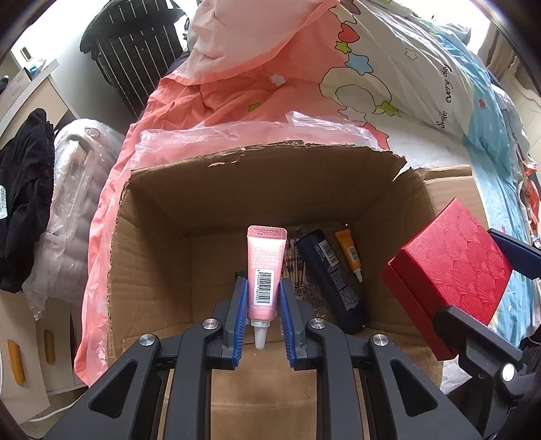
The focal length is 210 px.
Q: Is pixel (360, 371) or pixel (378, 87) the nearer one?
A: pixel (360, 371)
Q: distance pixel (224, 327) and pixel (360, 371)
In centimetres, please. Digits only.
A: 5.8
Q: Give the 3D distance separating pixel (378, 87) and pixel (239, 153). In centimetres, please. Digits only.
A: 44.3
